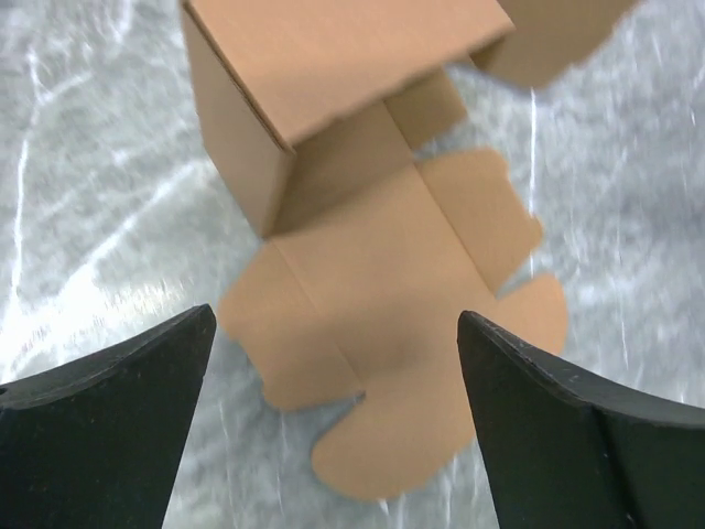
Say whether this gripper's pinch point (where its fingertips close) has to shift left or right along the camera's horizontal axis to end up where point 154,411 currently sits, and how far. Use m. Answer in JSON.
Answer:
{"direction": "left", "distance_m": 0.043}

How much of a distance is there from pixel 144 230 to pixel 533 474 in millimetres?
201

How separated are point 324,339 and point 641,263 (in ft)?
0.784

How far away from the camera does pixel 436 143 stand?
0.894ft

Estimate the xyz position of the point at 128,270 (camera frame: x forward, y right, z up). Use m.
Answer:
(0.211, -0.110, -0.002)

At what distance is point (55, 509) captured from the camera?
0.244 ft

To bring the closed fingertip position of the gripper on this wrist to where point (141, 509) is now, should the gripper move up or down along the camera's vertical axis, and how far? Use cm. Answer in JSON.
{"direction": "down", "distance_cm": 4.0}

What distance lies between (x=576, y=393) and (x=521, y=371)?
0.014 meters

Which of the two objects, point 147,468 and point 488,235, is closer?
point 147,468

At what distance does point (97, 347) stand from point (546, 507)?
0.199 m

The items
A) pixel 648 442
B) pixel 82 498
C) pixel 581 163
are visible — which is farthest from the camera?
pixel 581 163

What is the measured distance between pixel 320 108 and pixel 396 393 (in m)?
0.162

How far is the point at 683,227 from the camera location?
0.325m

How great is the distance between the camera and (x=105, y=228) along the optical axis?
211 millimetres

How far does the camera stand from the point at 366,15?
150 mm

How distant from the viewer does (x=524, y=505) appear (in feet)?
0.296

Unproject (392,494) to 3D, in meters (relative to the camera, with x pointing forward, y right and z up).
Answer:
(0.233, 0.023, -0.123)

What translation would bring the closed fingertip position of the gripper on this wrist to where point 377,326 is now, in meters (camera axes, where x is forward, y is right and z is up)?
(0.094, 0.021, -0.016)

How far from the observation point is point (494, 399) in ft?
0.360

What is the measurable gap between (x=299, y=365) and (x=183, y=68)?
0.565 ft

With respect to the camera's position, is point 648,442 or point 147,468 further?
point 147,468

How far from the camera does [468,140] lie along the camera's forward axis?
0.280m

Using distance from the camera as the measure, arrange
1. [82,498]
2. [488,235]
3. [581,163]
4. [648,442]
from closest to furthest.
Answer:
[648,442], [82,498], [488,235], [581,163]

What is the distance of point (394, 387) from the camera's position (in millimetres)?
242

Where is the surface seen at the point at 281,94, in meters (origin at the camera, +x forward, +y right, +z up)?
(0.139, -0.022, 0.056)

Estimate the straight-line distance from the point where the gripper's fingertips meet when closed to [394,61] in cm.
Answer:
9.2

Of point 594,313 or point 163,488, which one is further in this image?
point 594,313
